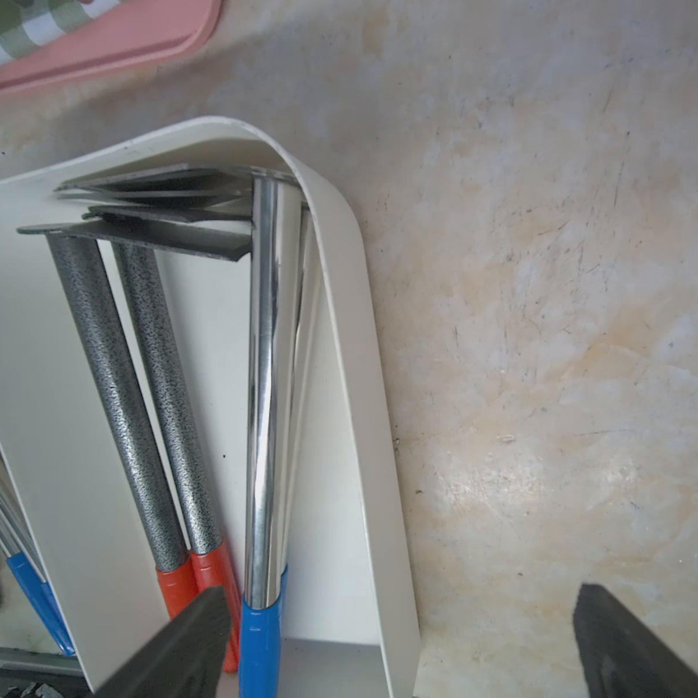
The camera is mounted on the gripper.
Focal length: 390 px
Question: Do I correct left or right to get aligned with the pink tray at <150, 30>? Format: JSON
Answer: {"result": "left"}

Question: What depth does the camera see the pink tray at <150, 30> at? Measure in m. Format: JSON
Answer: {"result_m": 0.240}

